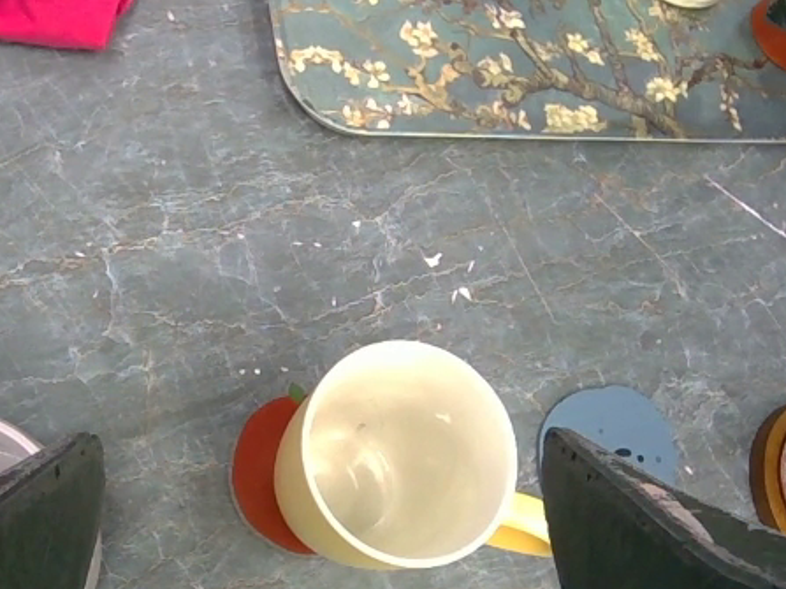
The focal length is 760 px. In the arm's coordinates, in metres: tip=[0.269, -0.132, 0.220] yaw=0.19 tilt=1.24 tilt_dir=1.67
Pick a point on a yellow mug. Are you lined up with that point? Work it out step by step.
Yellow mug: at (396, 461)
Spot straight below the gripper: (205, 550)
Offset right in the image ≈ 0.084 m
Offset up in the image ≈ 0.040 m
Image right, in the arm's axes = (cos(yaw), sin(yaw)) = (cos(0.19), sin(0.19)) = (0.982, 0.189)
Image up, in the arm's axes = (-sin(yaw), cos(yaw)) = (-0.189, 0.982)
Move = offset right × image right + offset up × image up = 0.084 × (0.982, 0.189) + 0.040 × (-0.189, 0.982) = (0.075, 0.055) m
New position = tip + move = (0.269, -0.132) + (0.075, 0.055) = (0.344, -0.077) m
Length of the move = √(0.075² + 0.055²) = 0.093 m
Lined up (within 0.02 m)? 0.093 ≥ 0.02, so no
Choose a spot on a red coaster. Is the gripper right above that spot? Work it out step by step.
Red coaster: at (257, 517)
Spot straight below the gripper: (205, 550)
Offset right in the image ≈ 0.022 m
Offset up in the image ≈ 0.015 m
Image right, in the arm's axes = (cos(yaw), sin(yaw)) = (cos(0.19), sin(0.19)) = (0.982, 0.189)
Image up, in the arm's axes = (-sin(yaw), cos(yaw)) = (-0.189, 0.982)
Move = offset right × image right + offset up × image up = 0.022 × (0.982, 0.189) + 0.015 × (-0.189, 0.982) = (0.019, 0.019) m
New position = tip + move = (0.269, -0.132) + (0.019, 0.019) = (0.288, -0.113) m
Length of the move = √(0.019² + 0.019²) = 0.027 m
Lined up (within 0.02 m)? 0.027 ≥ 0.02, so no
